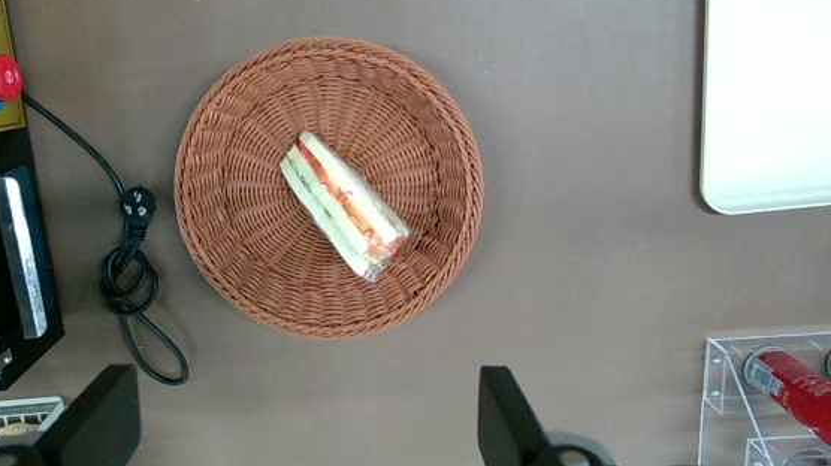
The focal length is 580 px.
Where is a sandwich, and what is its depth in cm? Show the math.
Pixel: (343, 206)
Opposite edges: (318, 225), (365, 181)
Size in the image = sqrt((365 - 318)^2 + (225 - 181)^2) = 64 px
True size ≈ 5.7 cm
Depth = focal length * true size / size in the image = 580 * 5.7 / 64 = 51.7 cm
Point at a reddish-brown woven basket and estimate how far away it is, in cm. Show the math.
Pixel: (248, 227)
Opposite edges: (174, 188), (483, 188)
Size in the image = 483 - 174 = 309 px
True size ≈ 29.1 cm
Depth = focal length * true size / size in the image = 580 * 29.1 / 309 = 54.6 cm
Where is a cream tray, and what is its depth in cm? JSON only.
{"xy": [771, 76], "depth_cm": 57.7}
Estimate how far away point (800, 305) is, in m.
0.633
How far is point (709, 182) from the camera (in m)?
0.598
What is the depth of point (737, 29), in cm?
56.7
